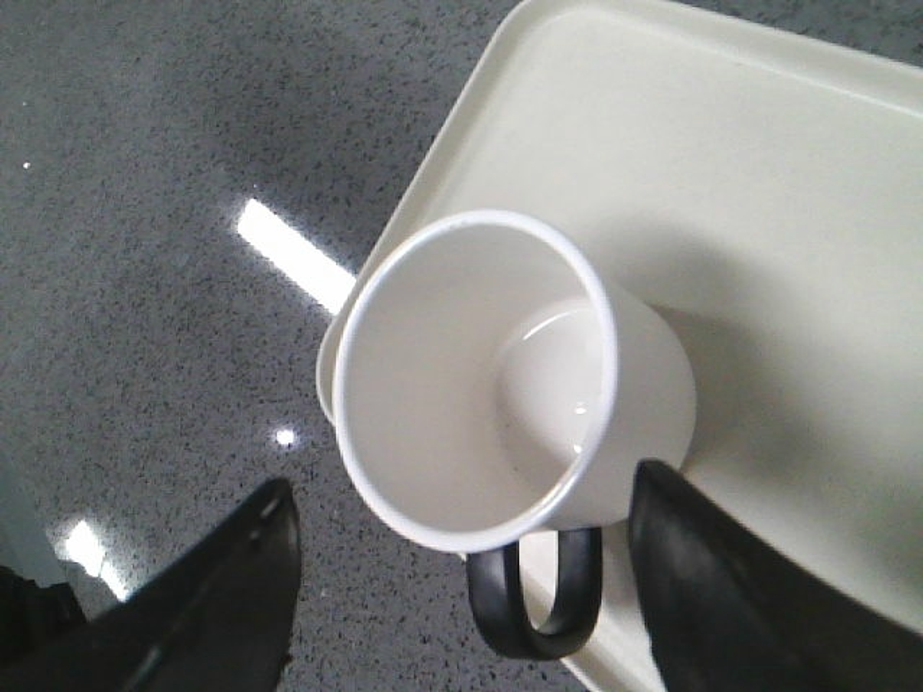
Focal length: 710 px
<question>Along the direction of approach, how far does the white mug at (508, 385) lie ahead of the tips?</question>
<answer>0.167 m</answer>
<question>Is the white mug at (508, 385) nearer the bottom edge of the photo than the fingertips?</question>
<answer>no</answer>
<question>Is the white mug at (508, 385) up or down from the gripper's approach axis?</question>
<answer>down</answer>
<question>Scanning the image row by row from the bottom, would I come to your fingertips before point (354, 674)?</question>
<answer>no</answer>
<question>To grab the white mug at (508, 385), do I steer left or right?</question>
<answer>right</answer>
